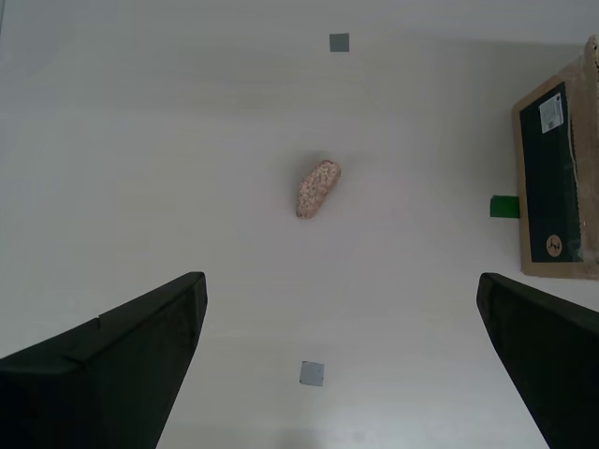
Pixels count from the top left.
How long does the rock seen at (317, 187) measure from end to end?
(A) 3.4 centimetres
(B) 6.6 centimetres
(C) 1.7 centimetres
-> (B)
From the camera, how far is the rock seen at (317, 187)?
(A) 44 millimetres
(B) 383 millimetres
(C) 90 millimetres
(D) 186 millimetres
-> (B)
